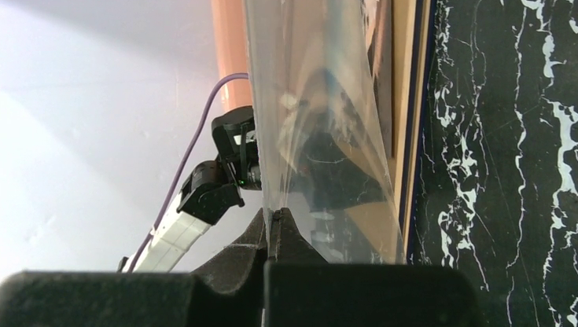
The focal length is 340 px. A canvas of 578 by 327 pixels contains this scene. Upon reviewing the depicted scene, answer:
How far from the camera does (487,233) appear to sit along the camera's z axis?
309 mm

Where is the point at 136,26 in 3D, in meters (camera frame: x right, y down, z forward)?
(-0.358, -0.322, 0.808)

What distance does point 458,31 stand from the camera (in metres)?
0.32

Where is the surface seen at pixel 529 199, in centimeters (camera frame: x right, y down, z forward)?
(18.8, 2.8, 26.2)

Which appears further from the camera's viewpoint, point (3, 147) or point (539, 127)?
point (3, 147)

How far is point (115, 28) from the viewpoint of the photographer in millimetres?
801

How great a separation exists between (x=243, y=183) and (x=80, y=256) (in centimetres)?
63.6

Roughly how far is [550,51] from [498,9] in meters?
0.06

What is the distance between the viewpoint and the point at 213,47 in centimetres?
84.6

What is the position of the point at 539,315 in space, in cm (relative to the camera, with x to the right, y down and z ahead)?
(19.8, 12.0, 26.1)

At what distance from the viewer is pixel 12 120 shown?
0.79 m

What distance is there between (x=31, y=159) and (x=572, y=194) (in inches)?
39.04

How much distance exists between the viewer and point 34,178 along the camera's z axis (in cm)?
81.4

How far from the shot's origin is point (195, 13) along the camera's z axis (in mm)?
827

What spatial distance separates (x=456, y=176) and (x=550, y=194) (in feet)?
0.33

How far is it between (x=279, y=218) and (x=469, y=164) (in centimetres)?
26.9

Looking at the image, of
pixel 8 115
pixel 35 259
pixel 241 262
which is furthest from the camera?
pixel 35 259

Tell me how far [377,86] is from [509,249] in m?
0.28

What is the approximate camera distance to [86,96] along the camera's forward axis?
80.9 cm

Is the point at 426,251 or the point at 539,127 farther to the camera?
the point at 426,251

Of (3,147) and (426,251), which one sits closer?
(426,251)

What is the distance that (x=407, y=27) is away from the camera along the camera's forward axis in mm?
386

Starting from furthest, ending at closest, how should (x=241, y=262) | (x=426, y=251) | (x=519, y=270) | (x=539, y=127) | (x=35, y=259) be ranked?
(x=35, y=259) > (x=426, y=251) > (x=519, y=270) > (x=539, y=127) > (x=241, y=262)
